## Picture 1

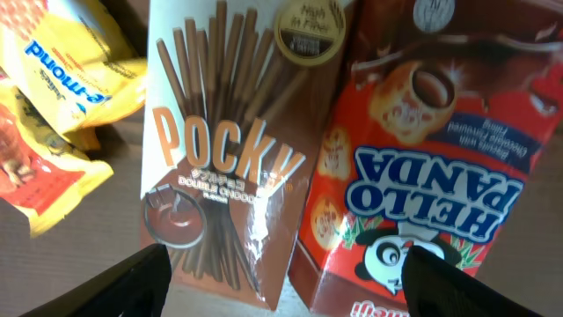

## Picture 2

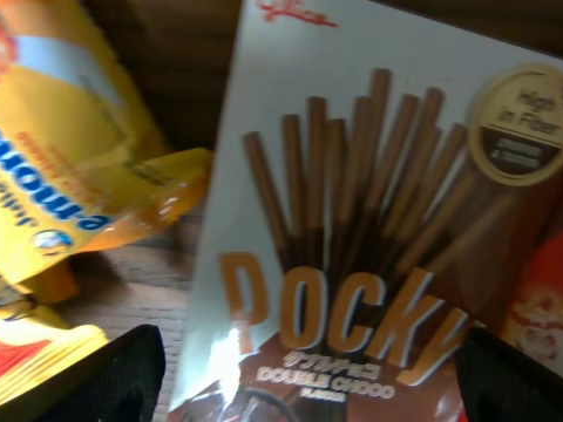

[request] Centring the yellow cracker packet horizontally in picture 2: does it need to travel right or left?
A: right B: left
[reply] A: right
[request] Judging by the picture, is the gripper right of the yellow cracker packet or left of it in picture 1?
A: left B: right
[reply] B: right
